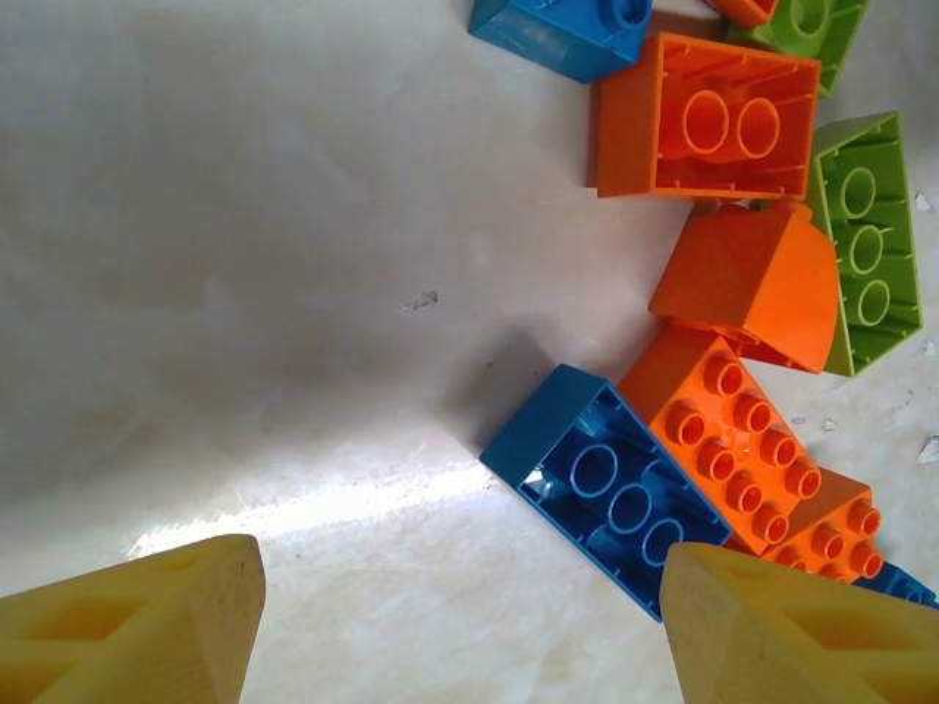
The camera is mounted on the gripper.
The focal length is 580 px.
Query: Should a hand pushing the orange lego at column 709, row 118 toward the gripper rest on its left side, camera's view?
Result: No
Query: Which of the orange lego at column 709, row 118 or the orange brick at column 690, row 387 leaves more empty space between itself and the bottom of the image?
Result: The orange lego
